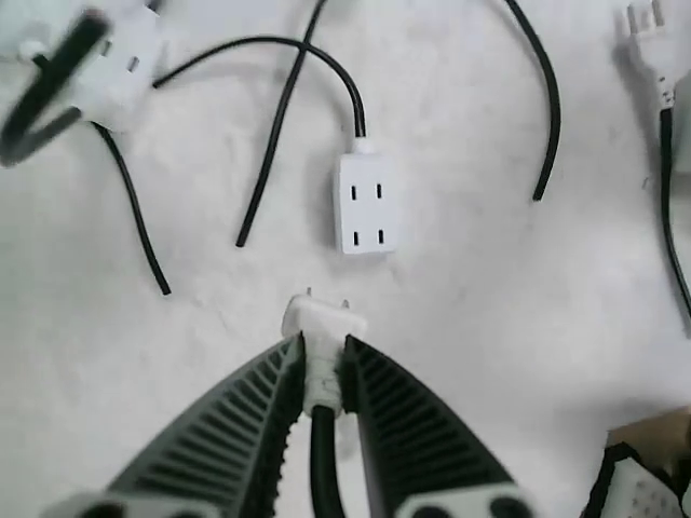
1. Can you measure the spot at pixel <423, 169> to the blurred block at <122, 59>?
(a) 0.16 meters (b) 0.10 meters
a
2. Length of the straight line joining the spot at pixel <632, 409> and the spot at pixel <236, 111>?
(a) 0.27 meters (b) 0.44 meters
a
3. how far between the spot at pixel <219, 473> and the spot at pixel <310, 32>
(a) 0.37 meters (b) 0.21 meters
b
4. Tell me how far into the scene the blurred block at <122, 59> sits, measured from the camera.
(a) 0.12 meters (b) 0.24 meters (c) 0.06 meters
b
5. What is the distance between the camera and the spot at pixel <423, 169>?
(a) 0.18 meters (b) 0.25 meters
b
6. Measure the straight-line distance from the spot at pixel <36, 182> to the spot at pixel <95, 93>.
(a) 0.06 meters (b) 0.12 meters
a
